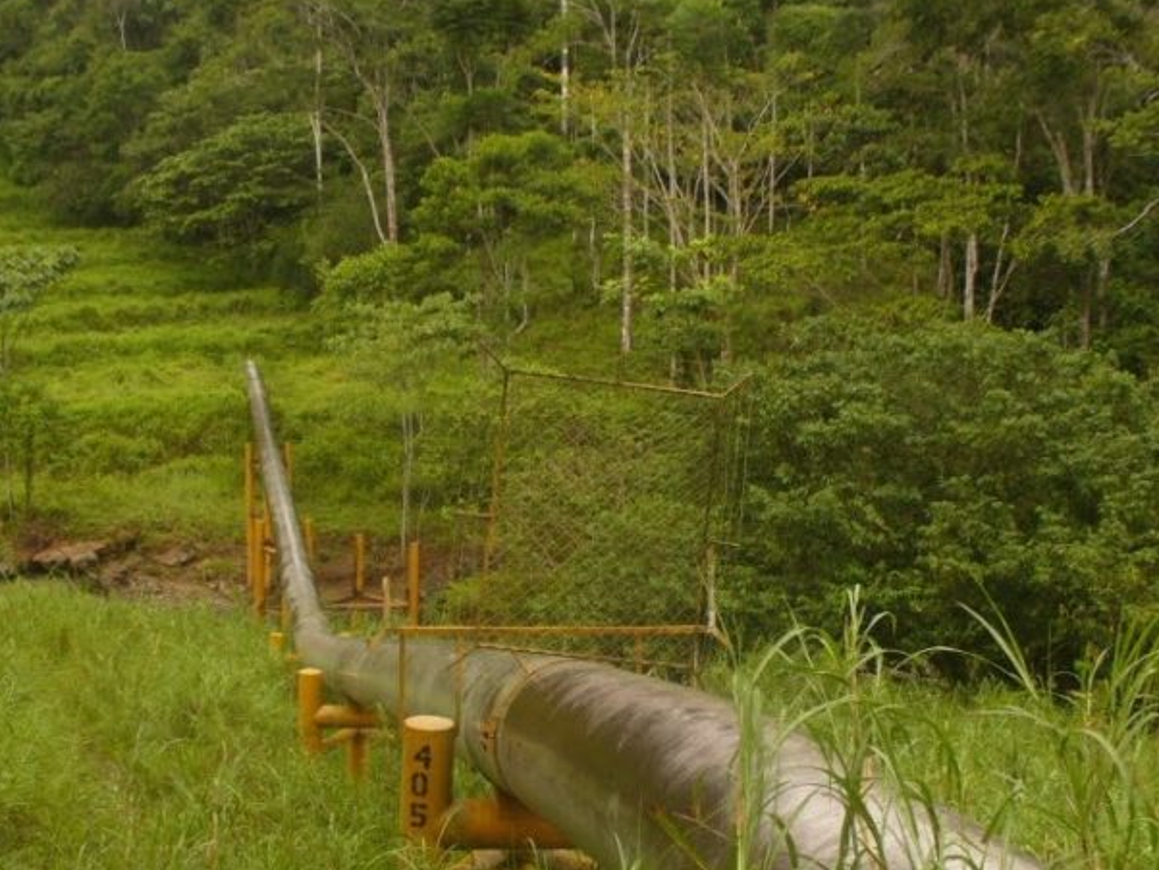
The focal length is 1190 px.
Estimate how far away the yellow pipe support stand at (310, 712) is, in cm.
525.8
